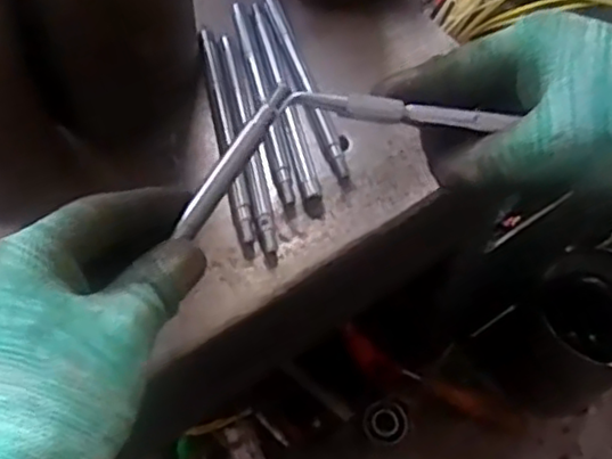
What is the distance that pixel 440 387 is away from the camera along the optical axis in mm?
840

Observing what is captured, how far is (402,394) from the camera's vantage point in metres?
0.83

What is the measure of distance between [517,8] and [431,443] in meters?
0.45

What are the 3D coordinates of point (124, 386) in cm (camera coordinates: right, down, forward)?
(-6.9, 6.0, 28.4)

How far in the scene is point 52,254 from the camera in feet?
0.95

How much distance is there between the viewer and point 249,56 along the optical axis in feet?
1.64

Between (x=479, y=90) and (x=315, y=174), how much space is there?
13.5 cm

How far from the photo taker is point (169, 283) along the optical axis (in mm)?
316

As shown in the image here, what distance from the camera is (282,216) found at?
0.45m

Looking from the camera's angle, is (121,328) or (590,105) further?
(590,105)

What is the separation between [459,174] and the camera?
13.84 inches

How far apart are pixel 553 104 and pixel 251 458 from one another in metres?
0.58

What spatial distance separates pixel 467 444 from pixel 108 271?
2.011 feet

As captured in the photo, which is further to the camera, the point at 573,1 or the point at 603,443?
the point at 603,443

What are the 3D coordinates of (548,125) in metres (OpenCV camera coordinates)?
(0.100, -0.043, 0.321)

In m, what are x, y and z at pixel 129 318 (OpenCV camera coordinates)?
(-0.069, 0.035, 0.290)

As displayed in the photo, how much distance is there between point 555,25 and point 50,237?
23.3 cm

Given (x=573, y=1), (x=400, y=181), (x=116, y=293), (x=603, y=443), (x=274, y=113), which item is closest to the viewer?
(x=116, y=293)

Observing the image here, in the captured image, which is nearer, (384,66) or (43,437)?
(43,437)

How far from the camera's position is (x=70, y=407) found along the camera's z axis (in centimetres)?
26.8

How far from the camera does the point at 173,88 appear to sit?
1.550 feet

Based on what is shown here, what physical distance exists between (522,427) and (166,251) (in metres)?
0.64

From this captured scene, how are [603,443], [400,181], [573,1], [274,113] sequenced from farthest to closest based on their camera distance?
[603,443]
[573,1]
[400,181]
[274,113]
